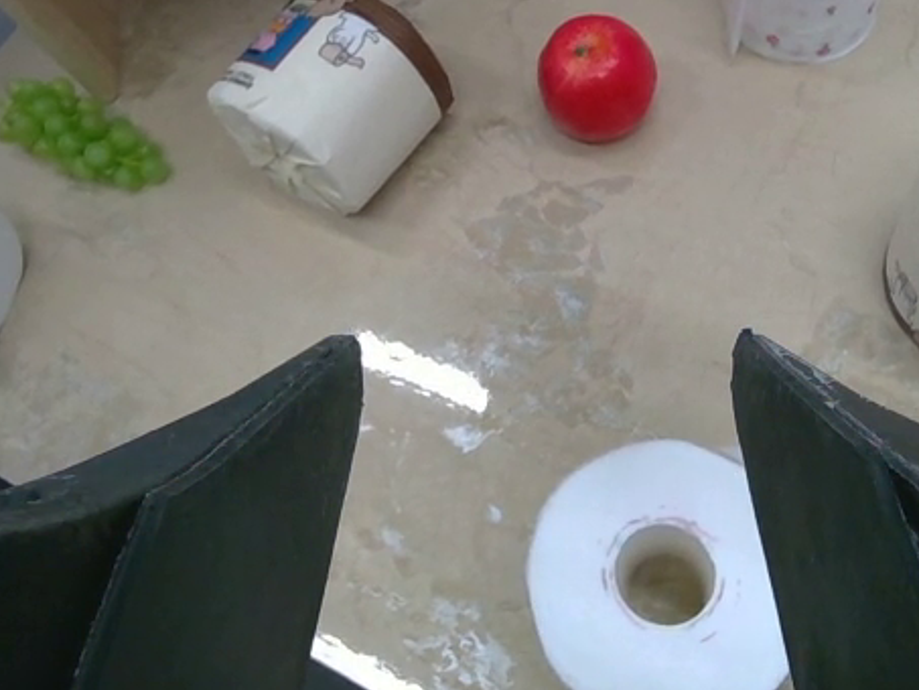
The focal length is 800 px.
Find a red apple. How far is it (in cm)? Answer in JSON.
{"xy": [595, 76], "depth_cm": 48.9}
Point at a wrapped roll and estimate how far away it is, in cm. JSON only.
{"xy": [331, 94], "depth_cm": 47.5}
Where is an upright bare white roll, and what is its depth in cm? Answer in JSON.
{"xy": [656, 585], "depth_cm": 32.8}
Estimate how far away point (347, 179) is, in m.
0.489
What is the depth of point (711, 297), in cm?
48.3
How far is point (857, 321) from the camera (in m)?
0.462
